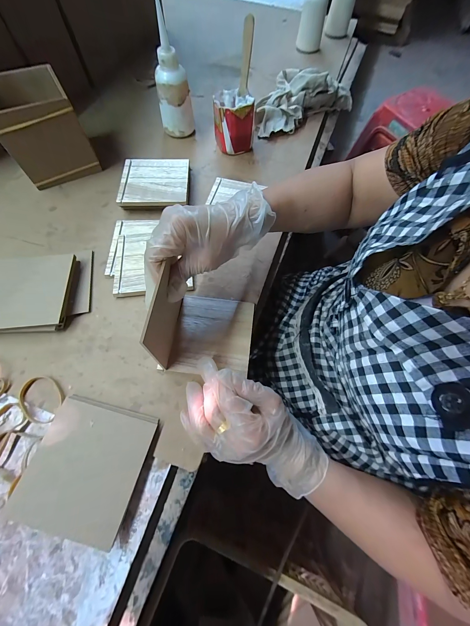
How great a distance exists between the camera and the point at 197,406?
10.03 inches

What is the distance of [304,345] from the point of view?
342mm

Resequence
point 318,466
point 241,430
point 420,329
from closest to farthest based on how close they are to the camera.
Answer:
point 420,329 < point 241,430 < point 318,466

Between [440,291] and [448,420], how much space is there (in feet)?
0.304

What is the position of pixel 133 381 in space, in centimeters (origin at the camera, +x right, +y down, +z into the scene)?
(-12.1, 8.1, 28.5)

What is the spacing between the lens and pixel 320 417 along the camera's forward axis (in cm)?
30.6

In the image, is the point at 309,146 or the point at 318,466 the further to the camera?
the point at 309,146

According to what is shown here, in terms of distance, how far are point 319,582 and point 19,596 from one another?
0.631 metres

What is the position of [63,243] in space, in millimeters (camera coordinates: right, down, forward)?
(-261, -106, 364)

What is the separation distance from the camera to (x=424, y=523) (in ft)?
0.729

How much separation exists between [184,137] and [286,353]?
1.538ft

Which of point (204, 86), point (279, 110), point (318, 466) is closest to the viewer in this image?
point (318, 466)

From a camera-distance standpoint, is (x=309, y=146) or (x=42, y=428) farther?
(x=309, y=146)

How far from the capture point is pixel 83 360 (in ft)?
0.957

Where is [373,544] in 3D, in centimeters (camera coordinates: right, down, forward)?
(13.9, 23.3, 24.0)

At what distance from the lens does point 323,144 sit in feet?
1.638

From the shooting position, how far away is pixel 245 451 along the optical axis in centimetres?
22.8

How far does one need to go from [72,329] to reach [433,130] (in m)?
0.449

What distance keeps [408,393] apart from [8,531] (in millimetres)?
378

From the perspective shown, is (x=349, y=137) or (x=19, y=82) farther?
(x=349, y=137)

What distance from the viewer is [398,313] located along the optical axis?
0.177 metres

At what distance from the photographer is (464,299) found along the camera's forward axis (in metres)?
0.166

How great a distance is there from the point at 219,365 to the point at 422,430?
7.70 inches
